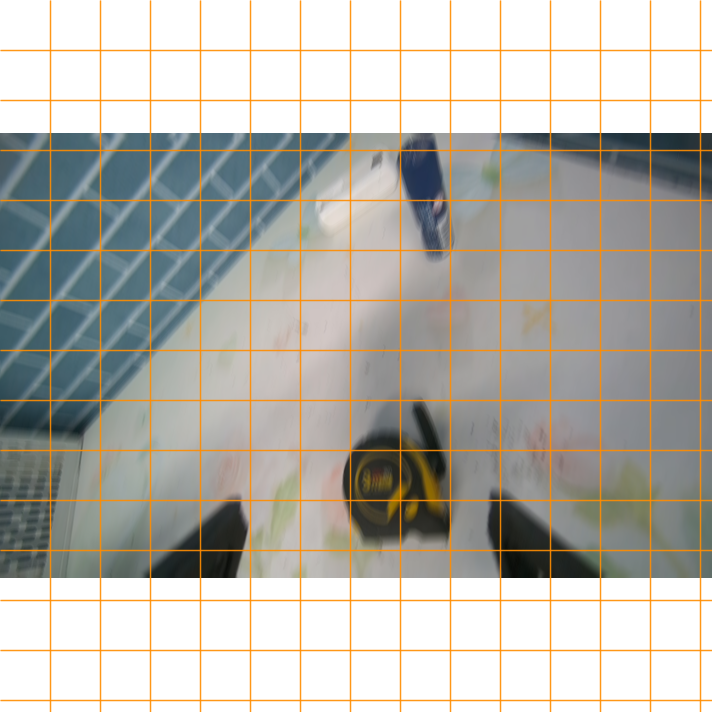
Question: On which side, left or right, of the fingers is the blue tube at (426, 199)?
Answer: right

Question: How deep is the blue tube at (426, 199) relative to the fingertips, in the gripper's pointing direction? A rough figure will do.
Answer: 6 inches

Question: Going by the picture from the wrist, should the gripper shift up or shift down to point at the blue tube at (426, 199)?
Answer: up

